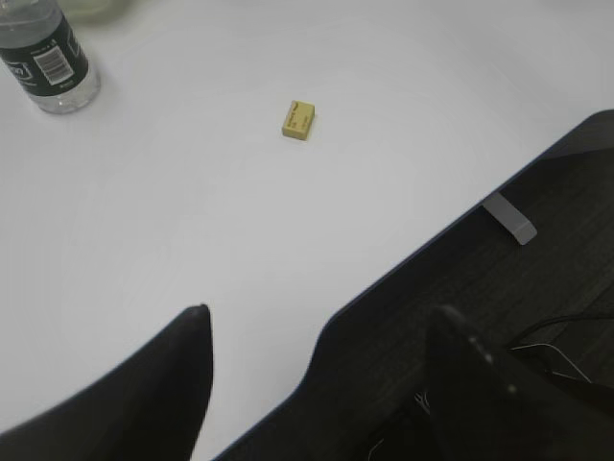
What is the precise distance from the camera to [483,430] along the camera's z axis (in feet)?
0.279

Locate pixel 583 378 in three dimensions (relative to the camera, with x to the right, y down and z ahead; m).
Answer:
(0.558, 0.330, 0.962)

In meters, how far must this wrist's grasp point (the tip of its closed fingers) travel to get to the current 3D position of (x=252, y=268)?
0.230

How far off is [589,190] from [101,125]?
1.221 meters

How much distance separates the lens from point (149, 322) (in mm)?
326

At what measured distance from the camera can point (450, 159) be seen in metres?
0.397

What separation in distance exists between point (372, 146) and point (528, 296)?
0.855 m

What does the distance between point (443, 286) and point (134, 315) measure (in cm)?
88.3

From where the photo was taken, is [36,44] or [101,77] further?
[101,77]

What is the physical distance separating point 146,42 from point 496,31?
34.3 centimetres

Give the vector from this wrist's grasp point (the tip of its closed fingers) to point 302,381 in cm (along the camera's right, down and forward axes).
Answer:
(-0.6, 7.9, 19.5)

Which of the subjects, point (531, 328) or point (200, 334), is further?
point (531, 328)

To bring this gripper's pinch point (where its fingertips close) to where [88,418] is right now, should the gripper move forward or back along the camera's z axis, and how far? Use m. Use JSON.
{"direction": "back", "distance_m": 0.049}

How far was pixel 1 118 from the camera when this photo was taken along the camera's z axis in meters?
0.408

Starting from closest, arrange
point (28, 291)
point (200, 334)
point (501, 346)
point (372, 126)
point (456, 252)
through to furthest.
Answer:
point (200, 334) → point (28, 291) → point (372, 126) → point (501, 346) → point (456, 252)

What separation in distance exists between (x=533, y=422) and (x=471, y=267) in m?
1.108

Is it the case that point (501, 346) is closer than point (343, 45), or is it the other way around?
point (343, 45)

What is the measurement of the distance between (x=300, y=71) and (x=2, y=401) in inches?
13.56

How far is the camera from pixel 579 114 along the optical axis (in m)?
0.423

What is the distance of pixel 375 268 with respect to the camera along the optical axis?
349 millimetres

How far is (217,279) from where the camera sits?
342 millimetres

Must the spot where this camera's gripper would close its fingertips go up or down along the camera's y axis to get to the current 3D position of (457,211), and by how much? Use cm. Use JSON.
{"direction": "up", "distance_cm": 3.5}

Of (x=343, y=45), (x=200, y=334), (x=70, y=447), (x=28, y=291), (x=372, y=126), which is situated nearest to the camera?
(x=70, y=447)

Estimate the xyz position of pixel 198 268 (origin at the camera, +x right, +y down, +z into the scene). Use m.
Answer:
(-0.080, 0.039, 0.346)

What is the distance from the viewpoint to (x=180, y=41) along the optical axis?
1.499ft

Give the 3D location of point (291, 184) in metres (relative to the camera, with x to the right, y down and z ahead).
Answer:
(-0.013, -0.025, 0.383)

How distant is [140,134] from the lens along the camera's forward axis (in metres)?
0.402
